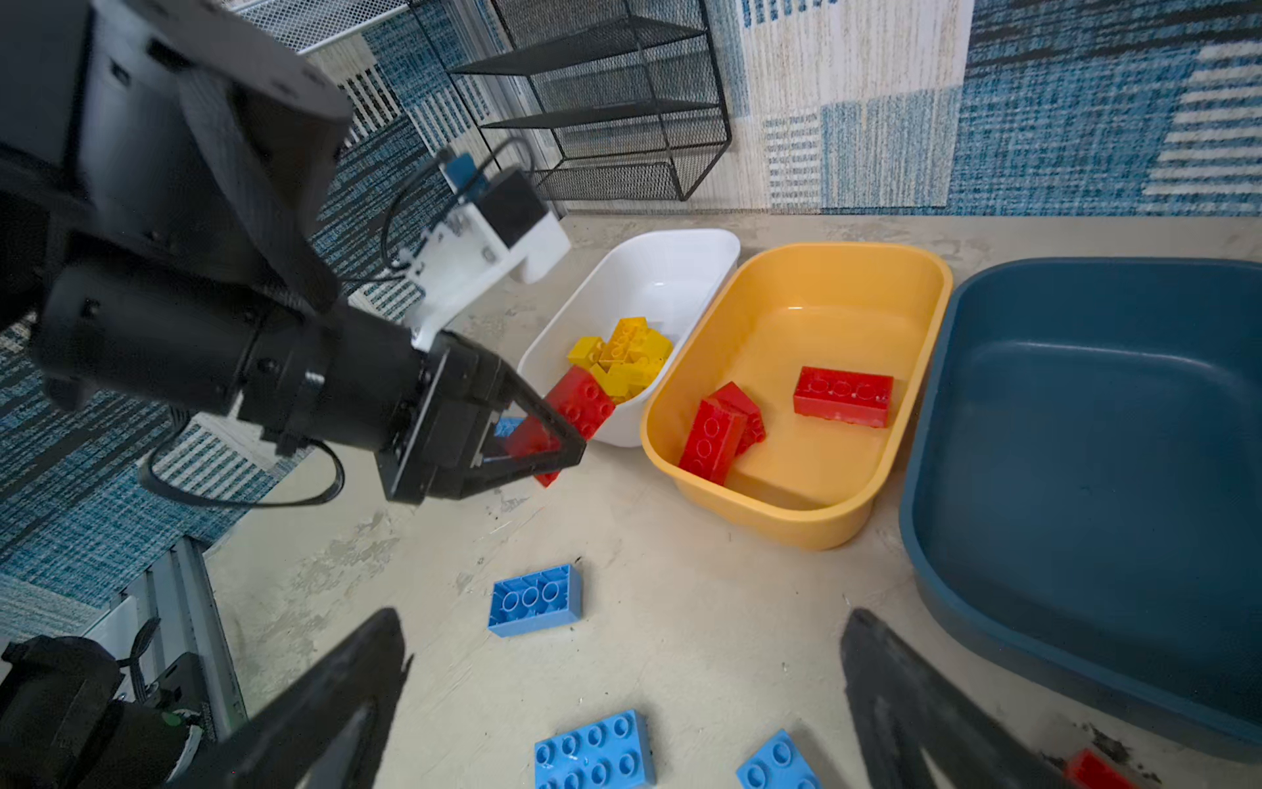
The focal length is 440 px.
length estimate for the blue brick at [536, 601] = 7.1 cm
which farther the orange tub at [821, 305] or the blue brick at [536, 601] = the orange tub
